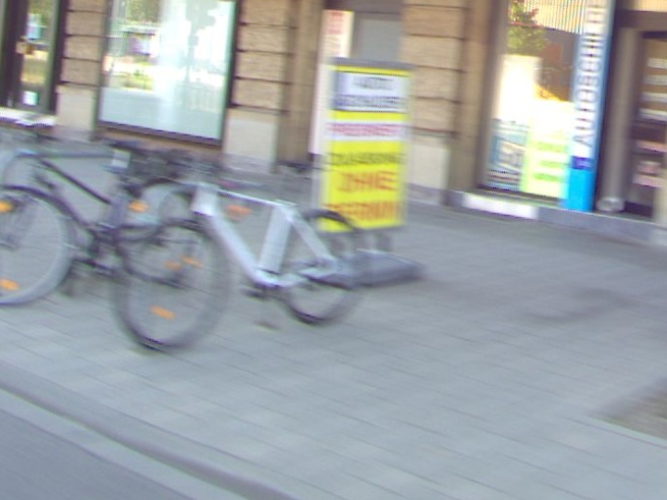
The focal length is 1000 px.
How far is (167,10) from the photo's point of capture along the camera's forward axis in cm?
1602

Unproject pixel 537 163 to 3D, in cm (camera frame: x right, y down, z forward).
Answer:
(248, -100, 1226)

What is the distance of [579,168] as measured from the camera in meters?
11.4

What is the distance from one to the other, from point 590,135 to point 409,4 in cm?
307

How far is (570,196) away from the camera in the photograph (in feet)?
37.5

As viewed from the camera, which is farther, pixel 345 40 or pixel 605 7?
pixel 345 40

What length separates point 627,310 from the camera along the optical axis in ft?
23.5

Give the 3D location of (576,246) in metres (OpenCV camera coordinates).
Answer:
(2.44, 0.00, 10.00)

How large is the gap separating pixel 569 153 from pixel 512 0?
2.53 m

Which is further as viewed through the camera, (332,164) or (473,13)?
(473,13)

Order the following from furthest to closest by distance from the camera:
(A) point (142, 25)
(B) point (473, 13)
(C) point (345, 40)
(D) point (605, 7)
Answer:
(A) point (142, 25)
(C) point (345, 40)
(B) point (473, 13)
(D) point (605, 7)

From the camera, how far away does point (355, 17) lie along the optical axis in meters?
14.1

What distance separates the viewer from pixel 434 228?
10513mm

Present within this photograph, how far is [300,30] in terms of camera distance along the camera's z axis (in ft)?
47.4

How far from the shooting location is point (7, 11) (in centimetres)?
1956

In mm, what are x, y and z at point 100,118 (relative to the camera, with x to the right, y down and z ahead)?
(-3553, -2049, 17247)

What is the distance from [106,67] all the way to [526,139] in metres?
7.71

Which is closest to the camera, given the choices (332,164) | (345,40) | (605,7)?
(332,164)

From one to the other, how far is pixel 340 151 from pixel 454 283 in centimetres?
133

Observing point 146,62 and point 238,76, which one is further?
point 146,62

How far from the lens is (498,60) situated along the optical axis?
1286 centimetres

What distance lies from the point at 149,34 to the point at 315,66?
335 cm

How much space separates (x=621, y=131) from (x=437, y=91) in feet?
7.76
